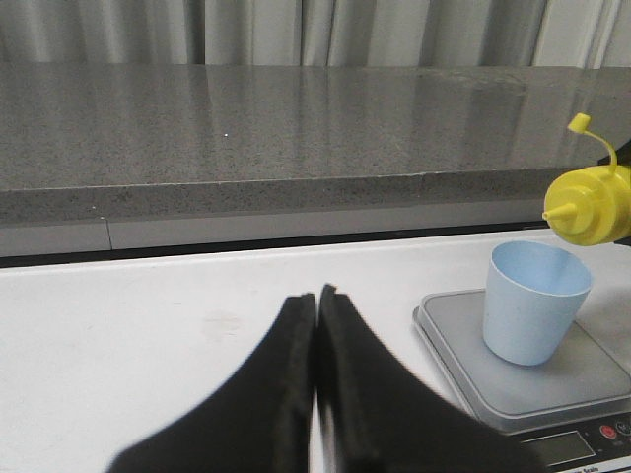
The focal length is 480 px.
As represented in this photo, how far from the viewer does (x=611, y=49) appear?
4.066 feet

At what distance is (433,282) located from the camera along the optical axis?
0.558m

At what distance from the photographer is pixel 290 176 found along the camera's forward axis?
56.3 centimetres

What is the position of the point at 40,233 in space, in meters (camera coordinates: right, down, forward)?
(-0.306, 0.020, 0.541)

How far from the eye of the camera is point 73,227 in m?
0.544

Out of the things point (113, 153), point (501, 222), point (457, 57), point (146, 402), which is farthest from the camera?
point (457, 57)

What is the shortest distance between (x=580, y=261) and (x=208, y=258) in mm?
390

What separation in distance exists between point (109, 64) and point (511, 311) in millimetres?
966

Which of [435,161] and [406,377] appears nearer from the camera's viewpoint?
[406,377]

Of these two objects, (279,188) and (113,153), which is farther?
(113,153)

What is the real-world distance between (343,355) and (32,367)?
0.433 meters

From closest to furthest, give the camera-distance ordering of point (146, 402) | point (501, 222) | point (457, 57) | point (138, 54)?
point (146, 402) → point (501, 222) → point (138, 54) → point (457, 57)

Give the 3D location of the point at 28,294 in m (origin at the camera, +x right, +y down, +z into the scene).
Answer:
(-0.300, 0.083, 0.507)

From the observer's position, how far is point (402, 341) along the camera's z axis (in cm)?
47.1

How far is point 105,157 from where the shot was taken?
0.591 m

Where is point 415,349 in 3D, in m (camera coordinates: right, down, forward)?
(0.095, 0.128, 0.462)

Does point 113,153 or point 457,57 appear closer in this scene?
point 113,153

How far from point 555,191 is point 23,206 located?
516 mm

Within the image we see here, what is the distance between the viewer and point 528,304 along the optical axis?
1.187ft

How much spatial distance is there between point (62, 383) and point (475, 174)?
0.495 metres

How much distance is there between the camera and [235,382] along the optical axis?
0.078m

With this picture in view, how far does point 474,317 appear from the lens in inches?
17.71

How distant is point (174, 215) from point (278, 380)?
50.3 centimetres
